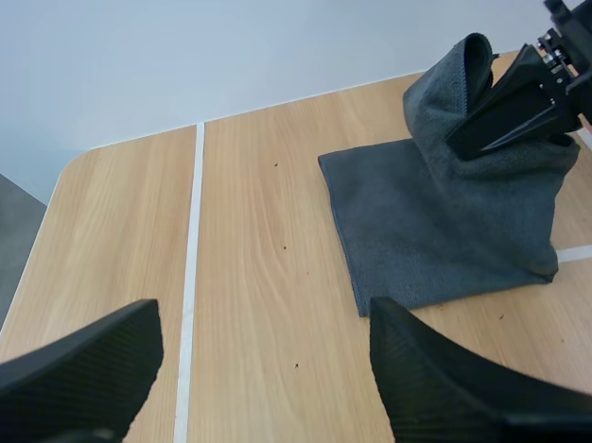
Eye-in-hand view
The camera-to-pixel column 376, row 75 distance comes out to 499 mm.
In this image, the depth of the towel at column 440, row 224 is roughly 350 mm.
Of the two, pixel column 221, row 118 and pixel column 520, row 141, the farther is pixel column 221, row 118.
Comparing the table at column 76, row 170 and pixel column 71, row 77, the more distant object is the table at column 76, row 170.
